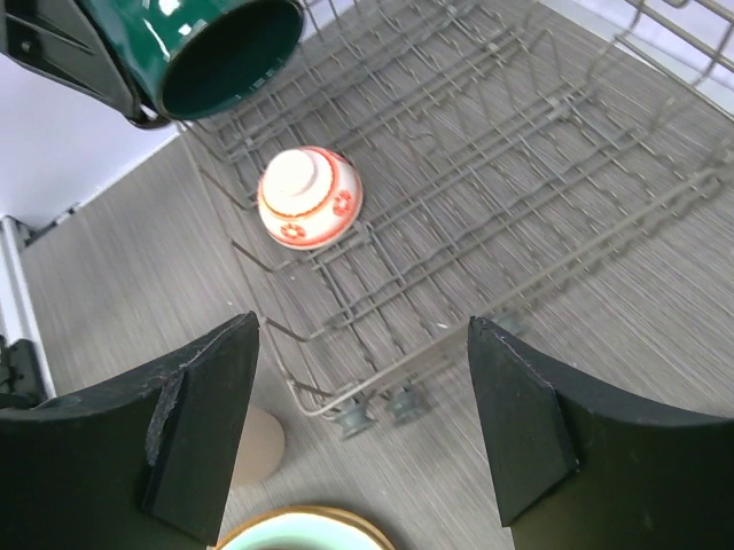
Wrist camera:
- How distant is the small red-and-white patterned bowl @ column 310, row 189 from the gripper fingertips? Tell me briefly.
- Distance is 29.9 cm.
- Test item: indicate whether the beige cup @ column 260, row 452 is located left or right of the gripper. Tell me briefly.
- Left.
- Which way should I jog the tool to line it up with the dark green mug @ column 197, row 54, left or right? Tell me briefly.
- Easy: left.
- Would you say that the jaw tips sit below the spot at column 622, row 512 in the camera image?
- No.
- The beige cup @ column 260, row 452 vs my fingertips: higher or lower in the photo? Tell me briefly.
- In the photo, the beige cup @ column 260, row 452 appears lower than the fingertips.
